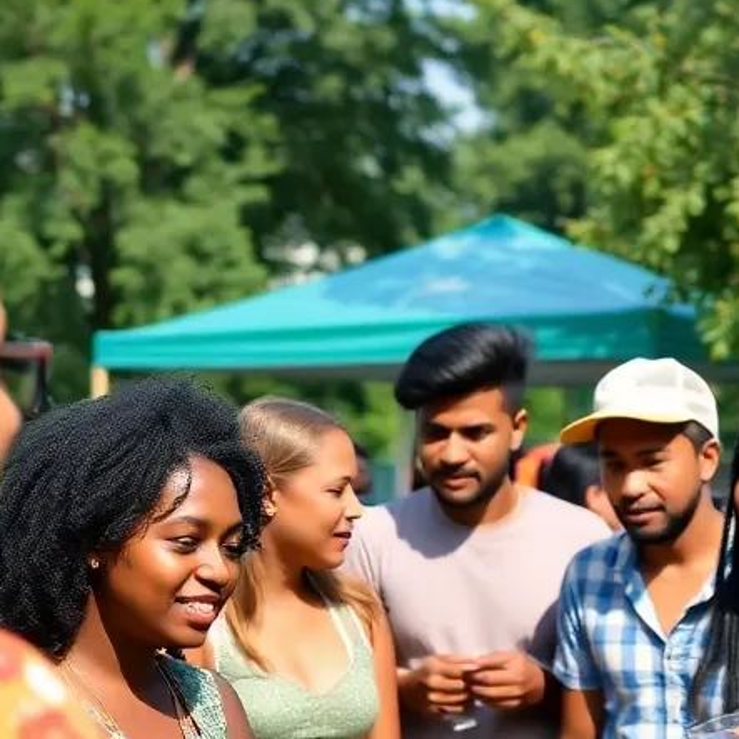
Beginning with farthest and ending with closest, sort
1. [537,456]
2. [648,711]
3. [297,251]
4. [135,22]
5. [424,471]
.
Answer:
[297,251] → [135,22] → [537,456] → [424,471] → [648,711]

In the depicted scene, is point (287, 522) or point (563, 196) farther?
point (563, 196)

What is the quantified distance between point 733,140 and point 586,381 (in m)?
1.83

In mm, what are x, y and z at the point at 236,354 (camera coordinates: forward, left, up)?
(14031, 879, 94)

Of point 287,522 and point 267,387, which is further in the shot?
point 267,387

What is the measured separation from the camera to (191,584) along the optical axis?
11.7 feet

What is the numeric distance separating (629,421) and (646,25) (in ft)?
31.2

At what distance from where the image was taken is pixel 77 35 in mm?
27495

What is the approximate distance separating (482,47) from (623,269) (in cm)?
2035

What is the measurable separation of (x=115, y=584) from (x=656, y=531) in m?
2.15

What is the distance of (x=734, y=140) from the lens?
13287 mm

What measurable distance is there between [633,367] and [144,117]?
23.3 m

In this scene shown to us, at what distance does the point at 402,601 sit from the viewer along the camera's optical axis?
5.93 metres

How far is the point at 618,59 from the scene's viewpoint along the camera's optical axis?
45.4ft

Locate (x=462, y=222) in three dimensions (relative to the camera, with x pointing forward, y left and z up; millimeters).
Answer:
(37426, -1661, 2586)

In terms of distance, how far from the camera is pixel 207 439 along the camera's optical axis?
3.78 metres

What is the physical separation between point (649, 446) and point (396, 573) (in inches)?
36.9

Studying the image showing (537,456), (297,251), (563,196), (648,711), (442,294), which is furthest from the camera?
(563,196)

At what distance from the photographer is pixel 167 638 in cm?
355

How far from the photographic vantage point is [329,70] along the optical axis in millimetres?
32372

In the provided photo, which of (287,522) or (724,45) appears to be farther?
(724,45)

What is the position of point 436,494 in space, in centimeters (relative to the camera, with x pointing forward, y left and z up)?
(612, -19, -36)

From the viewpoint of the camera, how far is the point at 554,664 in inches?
224
